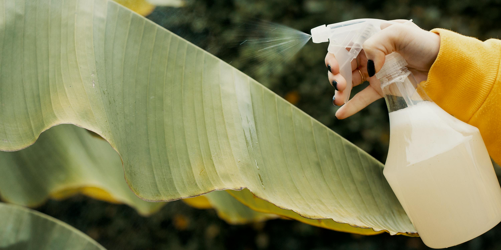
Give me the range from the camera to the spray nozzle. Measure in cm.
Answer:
35.3 centimetres
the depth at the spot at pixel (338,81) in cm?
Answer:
36.6 centimetres
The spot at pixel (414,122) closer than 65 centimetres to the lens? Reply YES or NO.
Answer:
YES
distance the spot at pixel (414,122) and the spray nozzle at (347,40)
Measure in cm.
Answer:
10.7 centimetres
